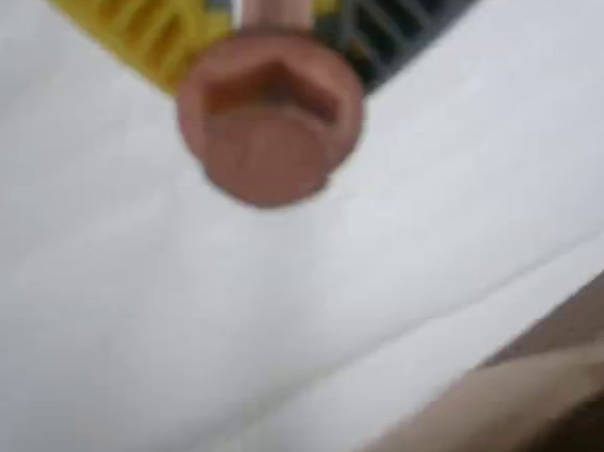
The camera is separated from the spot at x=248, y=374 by 0.22 m.
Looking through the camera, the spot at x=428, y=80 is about 0.18 m away.
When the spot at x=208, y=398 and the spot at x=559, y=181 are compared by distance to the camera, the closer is the spot at x=559, y=181.
